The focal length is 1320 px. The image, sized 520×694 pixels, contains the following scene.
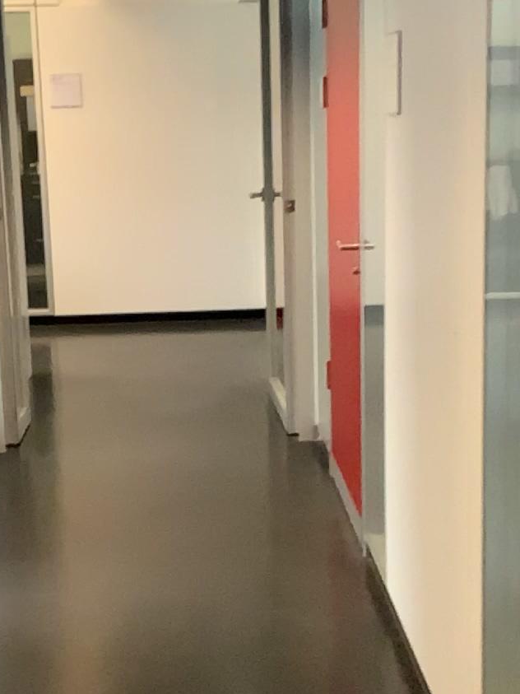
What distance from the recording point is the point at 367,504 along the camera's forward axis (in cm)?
437

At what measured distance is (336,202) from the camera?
457cm

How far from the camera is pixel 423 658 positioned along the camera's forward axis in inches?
121

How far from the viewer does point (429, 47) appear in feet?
9.35

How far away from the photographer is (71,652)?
3.76m

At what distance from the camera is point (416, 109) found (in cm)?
301

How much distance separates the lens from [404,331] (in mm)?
3281

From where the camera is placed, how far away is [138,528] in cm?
479
